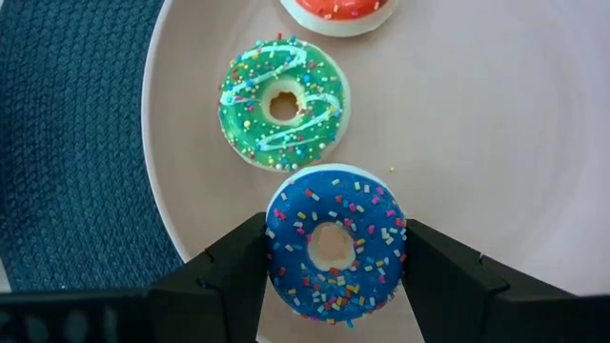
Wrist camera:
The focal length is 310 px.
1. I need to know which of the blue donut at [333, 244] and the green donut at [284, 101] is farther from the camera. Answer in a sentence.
Between the blue donut at [333, 244] and the green donut at [284, 101], the object deeper in the scene is the green donut.
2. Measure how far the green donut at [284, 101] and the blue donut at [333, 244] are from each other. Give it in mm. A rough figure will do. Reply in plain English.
Straight-line distance, the green donut at [284, 101] to the blue donut at [333, 244]: 56 millimetres.
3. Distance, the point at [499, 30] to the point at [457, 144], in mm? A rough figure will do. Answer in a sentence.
A string stretched from the point at [499, 30] to the point at [457, 144] would measure 51 millimetres.
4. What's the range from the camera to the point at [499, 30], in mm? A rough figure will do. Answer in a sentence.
In camera coordinates, the point at [499, 30] has a depth of 127 millimetres.
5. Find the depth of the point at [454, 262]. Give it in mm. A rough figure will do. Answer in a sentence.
The point at [454, 262] sits 71 millimetres from the camera.
